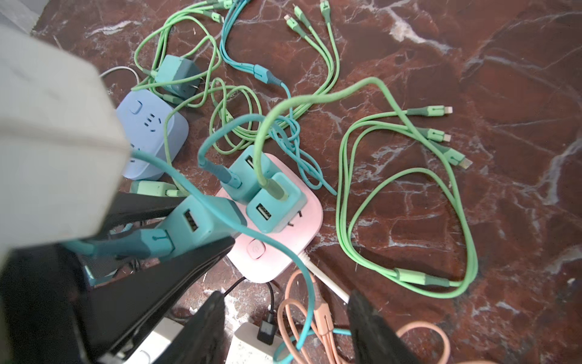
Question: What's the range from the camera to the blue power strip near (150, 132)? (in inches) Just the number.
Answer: 9.8

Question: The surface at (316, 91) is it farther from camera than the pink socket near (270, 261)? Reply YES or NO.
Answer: YES

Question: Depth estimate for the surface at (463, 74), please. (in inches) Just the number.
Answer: 8.1

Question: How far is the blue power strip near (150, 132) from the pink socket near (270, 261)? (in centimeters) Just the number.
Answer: 20.3

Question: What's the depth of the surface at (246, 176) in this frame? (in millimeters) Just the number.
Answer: 156

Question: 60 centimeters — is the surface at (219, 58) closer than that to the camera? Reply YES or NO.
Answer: YES

